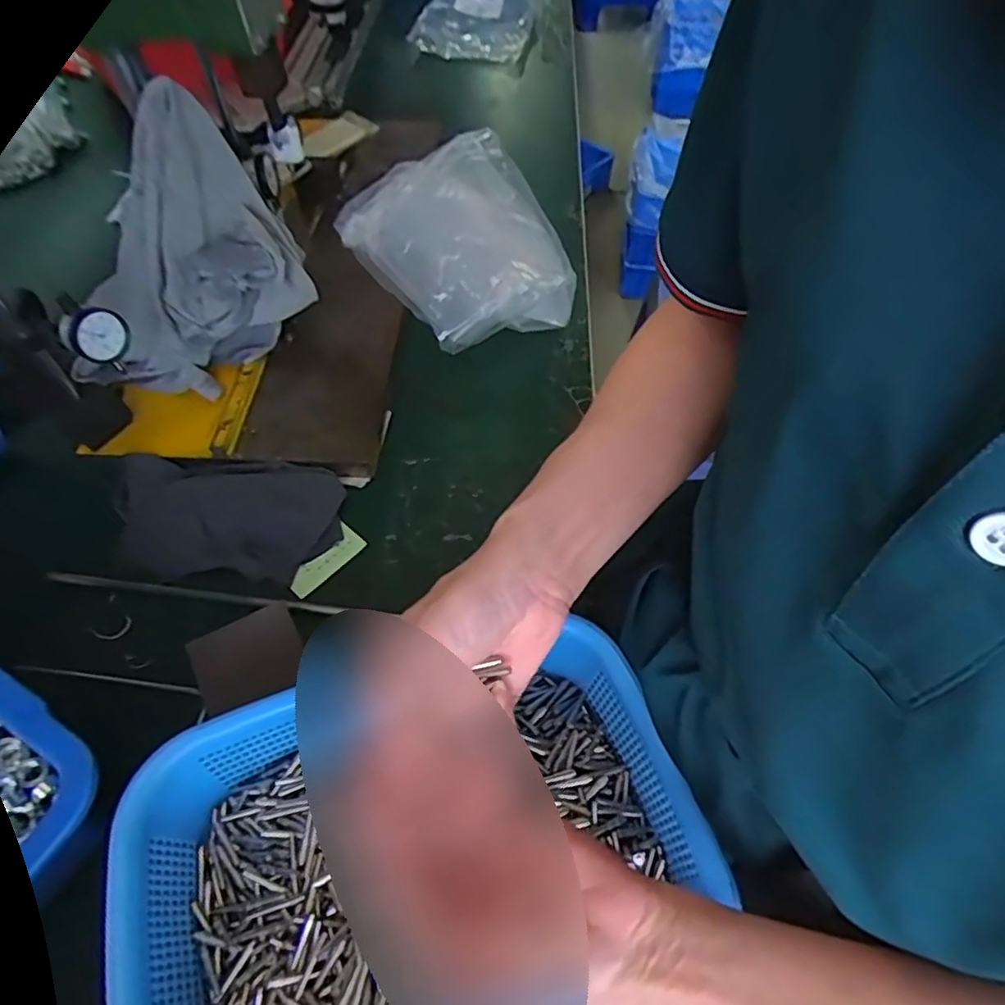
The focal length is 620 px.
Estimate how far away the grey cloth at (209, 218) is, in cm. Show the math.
Edges: (177, 82), (101, 384)
True span ≈ 26.1 cm
Apparent span = sqrt((177 - 101)^2 + (384 - 82)^2) = 311 px
Distance = focal length * true span / apparent span = 620 * 26.1 / 311 = 52.0 cm
